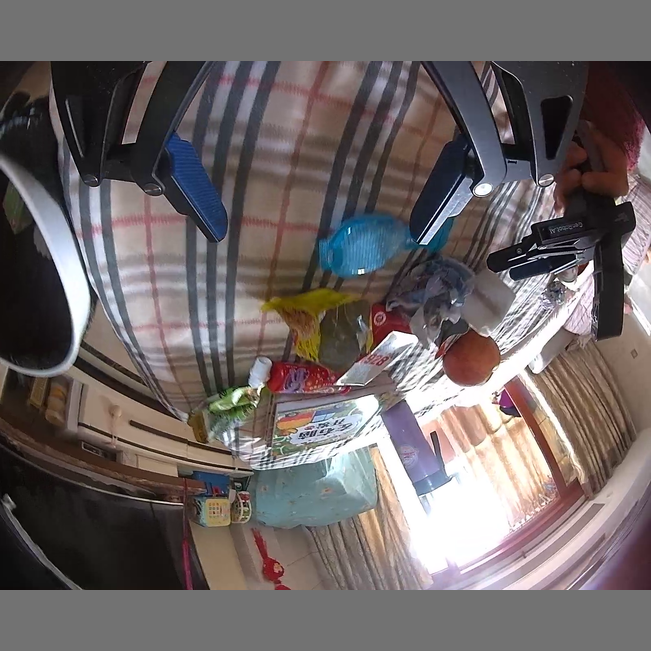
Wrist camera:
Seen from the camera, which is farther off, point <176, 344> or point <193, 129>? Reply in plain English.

My answer is point <176, 344>.

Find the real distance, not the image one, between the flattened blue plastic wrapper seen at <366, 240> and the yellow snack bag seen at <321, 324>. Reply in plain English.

0.058 meters

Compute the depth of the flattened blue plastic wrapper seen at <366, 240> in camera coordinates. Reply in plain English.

0.146 meters.

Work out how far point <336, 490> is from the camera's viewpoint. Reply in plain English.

Roughly 1.414 meters.

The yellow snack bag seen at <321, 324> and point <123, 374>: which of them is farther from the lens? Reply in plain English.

Point <123, 374>, I'd say.

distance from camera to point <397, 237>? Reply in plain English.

Looks like 0.153 meters.

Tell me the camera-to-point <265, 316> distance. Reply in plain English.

Close to 0.183 meters.

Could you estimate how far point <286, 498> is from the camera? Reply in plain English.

Around 1.310 meters.

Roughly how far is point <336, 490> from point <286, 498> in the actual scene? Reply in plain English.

Roughly 0.350 meters.

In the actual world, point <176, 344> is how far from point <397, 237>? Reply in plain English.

About 0.177 meters.

